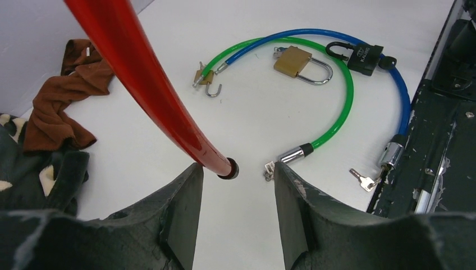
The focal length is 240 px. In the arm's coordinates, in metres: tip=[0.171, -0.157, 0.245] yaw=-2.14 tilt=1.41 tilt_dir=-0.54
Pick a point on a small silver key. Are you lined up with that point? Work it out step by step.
Small silver key: pixel (367, 183)
Spot straight below the gripper: (267, 230)
Error right in the picture: about 0.155 m
Error up in the picture: about 0.061 m
Picture right, in the arm's axes = (cos(yaw), sin(yaw)) = (cos(-2.14), sin(-2.14)) = (-0.539, -0.842)
Picture up, in the arm's axes = (-sin(yaw), cos(yaw)) = (0.842, -0.539)
Move = error right * picture right + error up * picture up = 0.155 * (-0.539, -0.842) + 0.061 * (0.842, -0.539) = (-0.032, -0.163) m
Goal = tip + move = (0.171, -0.157) + (-0.032, -0.163) = (0.139, -0.320) m
Distance to move = sqrt((-0.032)^2 + (-0.163)^2) = 0.166 m
Lined up (within 0.02 m)? 0.166 >= 0.02, so no
